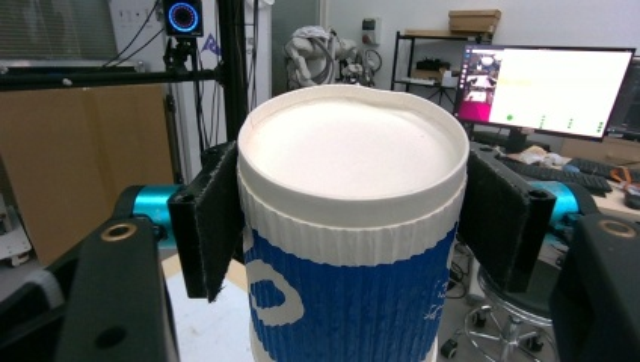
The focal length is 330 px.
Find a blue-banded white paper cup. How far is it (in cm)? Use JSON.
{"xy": [353, 151], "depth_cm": 9.0}
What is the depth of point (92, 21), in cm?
219.2
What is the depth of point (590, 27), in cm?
232.8
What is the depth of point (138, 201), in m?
0.082
